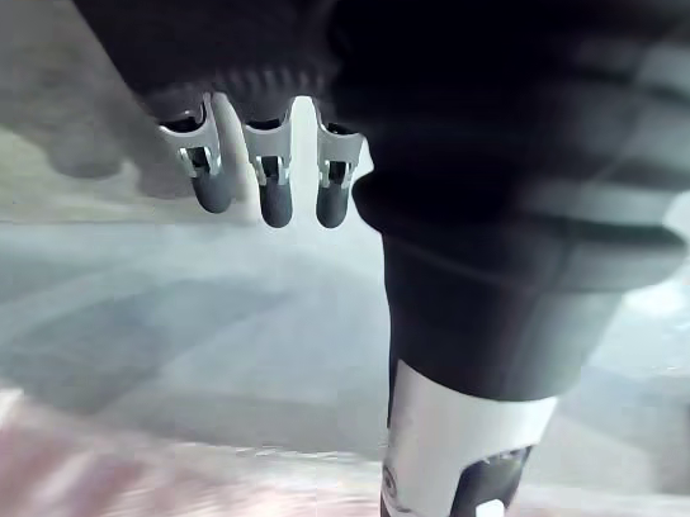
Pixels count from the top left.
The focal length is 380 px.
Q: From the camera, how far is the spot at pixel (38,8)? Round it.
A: It's about 9 centimetres away.
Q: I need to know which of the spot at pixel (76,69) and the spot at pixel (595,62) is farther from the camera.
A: Farther: the spot at pixel (76,69)
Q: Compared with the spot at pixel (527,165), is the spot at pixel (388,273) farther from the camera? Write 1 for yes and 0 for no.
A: 1
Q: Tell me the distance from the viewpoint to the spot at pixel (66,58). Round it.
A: The camera is 11 centimetres from the spot at pixel (66,58).
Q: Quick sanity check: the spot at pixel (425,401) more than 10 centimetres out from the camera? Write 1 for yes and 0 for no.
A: 0
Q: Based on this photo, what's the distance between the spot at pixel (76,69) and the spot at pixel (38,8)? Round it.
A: It's about 2 centimetres.
